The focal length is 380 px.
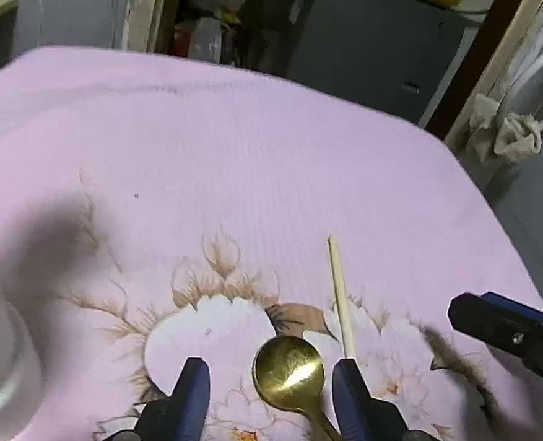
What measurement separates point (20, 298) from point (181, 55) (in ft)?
4.850

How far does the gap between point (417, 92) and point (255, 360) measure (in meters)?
1.188

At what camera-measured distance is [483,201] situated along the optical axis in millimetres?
337

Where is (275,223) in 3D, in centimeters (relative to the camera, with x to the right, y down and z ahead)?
(0.2, 0.1, 20.4)

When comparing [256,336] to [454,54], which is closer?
[256,336]

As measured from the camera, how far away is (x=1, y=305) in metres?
0.089

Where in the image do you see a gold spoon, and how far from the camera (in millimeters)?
(291, 377), 131 millimeters

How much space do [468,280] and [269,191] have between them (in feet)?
0.472

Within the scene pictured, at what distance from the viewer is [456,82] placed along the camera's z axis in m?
0.805

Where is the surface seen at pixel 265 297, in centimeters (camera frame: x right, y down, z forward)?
(-0.3, 3.3, 16.2)

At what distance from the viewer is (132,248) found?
162 mm

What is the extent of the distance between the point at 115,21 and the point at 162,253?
564 mm

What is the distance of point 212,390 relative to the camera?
12.7cm

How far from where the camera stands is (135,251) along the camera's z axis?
0.162m

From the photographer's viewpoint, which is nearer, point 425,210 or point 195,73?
point 425,210

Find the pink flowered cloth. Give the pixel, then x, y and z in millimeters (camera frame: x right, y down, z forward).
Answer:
(215, 162), at (-33, -35, 226)

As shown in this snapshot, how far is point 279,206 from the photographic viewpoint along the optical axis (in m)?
0.216

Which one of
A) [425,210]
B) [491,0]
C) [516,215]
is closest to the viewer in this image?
[425,210]

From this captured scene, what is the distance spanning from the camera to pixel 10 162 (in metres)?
0.170

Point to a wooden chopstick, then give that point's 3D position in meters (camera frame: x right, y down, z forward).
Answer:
(342, 301), at (0.034, 0.038, 0.176)
